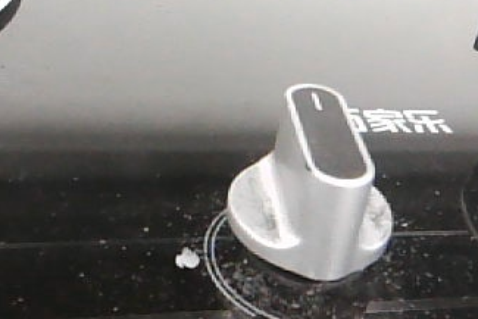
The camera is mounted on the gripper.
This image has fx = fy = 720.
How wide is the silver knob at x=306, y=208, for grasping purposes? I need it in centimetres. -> 3.8
